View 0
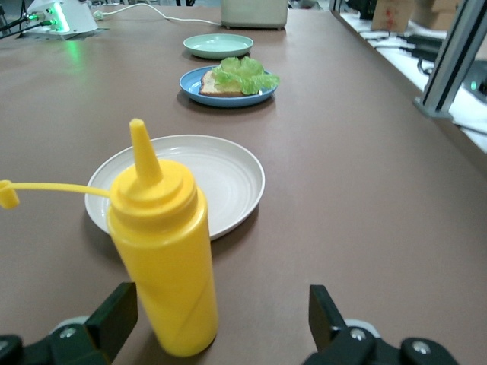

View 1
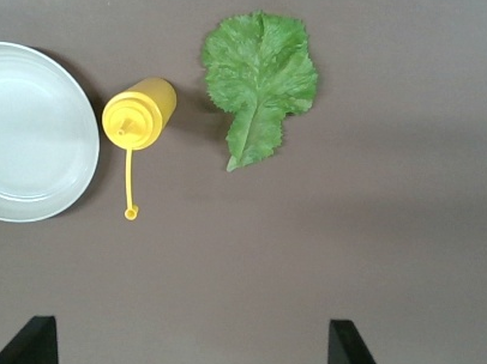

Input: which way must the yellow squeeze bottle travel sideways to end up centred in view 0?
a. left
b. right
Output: b
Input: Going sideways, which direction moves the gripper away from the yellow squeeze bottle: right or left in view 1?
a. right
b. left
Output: a
